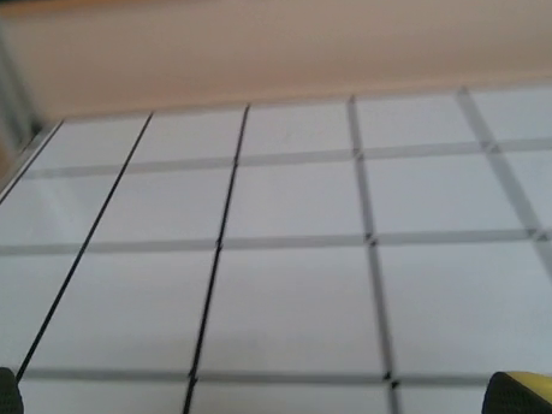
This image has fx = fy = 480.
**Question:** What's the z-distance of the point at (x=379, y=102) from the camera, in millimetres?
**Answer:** Its depth is about 451 mm.

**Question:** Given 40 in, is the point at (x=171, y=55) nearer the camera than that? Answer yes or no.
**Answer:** yes

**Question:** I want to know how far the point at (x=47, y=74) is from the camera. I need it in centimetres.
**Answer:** I'd estimate 50.7 cm.

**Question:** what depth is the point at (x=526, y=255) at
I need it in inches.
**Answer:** I'd estimate 11.3 in.

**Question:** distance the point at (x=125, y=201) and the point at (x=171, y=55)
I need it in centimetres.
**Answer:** Approximately 19.3 cm.

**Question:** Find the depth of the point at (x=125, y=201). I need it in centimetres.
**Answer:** 36.9 cm or so.

